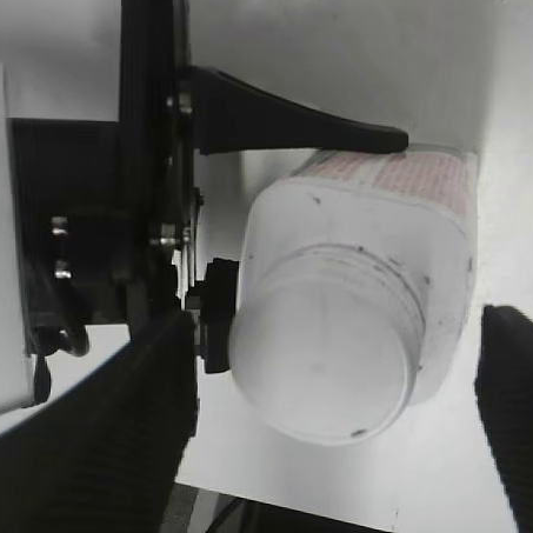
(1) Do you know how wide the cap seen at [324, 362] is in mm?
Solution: 35 millimetres
